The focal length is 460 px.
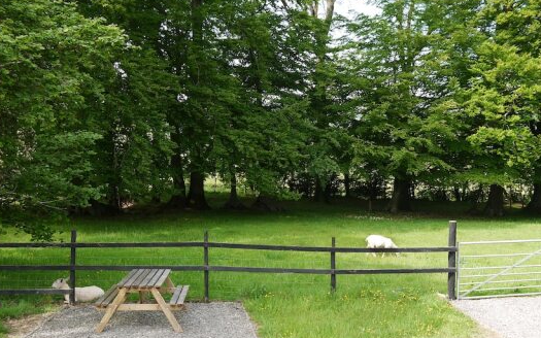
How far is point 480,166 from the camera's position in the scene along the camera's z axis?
27.1 meters

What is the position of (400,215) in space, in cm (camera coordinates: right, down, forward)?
(769, 278, 2702)

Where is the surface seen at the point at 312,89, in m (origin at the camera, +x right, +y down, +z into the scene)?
(2.58, -4.87, 28.09)

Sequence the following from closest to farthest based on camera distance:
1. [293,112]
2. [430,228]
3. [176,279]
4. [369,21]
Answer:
[176,279]
[430,228]
[293,112]
[369,21]

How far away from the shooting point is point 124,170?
18.2 metres

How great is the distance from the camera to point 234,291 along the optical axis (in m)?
9.67

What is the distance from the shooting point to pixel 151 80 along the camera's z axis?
19.4 m

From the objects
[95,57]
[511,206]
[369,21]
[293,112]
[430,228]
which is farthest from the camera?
[511,206]

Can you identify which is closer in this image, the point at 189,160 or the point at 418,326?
the point at 418,326

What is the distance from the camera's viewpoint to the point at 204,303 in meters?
8.95

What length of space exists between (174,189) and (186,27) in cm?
789

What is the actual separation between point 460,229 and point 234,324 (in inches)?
610

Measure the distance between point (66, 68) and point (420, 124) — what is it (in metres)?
21.1

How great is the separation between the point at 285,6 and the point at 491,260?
64.9 ft

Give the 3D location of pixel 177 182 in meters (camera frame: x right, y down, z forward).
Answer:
(-5.00, 0.75, 24.97)

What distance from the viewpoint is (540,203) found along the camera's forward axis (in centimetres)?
2978

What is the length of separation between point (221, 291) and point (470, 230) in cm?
1414

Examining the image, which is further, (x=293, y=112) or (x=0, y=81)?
(x=293, y=112)

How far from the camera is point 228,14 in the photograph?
74.9 ft

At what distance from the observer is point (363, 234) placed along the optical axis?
18200 mm

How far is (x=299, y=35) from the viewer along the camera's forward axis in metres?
27.1

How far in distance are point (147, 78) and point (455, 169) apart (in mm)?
18414

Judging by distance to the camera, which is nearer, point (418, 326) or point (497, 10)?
point (418, 326)
